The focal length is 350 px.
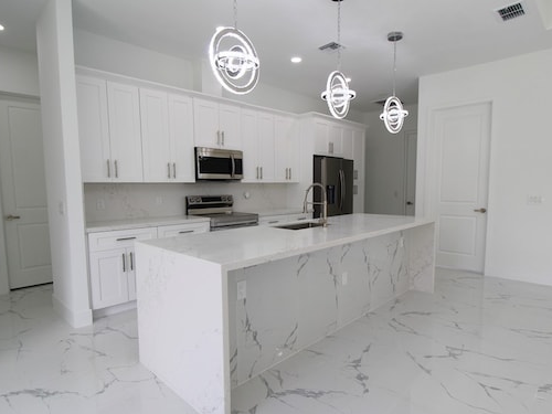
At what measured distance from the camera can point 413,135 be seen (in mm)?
6985

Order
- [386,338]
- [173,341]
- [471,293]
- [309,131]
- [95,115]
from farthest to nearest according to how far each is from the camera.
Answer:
[309,131] → [471,293] → [95,115] → [386,338] → [173,341]

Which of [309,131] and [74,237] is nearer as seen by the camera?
[74,237]

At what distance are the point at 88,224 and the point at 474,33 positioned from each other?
14.6ft

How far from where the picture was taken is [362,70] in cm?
482

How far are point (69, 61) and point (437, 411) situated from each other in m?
3.67

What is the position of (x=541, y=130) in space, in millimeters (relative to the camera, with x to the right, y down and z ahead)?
(3216, -918, 4256)

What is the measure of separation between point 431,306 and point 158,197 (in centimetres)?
335

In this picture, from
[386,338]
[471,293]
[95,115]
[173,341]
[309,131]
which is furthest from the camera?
[309,131]

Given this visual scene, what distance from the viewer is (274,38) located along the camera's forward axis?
377 centimetres

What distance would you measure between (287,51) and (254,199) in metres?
2.22

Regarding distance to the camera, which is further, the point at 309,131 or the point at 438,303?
the point at 309,131

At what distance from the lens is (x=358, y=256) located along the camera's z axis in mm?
3203

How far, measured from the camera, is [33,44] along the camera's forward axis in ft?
12.7

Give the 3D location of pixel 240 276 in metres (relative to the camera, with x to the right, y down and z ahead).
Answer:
(-0.22, 0.43, 2.13)

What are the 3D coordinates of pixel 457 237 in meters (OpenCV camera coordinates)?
(2.64, 0.45, 5.05)

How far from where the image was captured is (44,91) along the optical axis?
324 cm

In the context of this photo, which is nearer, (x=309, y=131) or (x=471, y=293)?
(x=471, y=293)

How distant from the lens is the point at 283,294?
2.45 metres

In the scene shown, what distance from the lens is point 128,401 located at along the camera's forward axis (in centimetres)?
198

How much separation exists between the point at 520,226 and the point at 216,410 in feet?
14.5

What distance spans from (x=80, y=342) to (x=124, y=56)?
3.06 metres

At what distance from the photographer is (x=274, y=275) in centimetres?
237
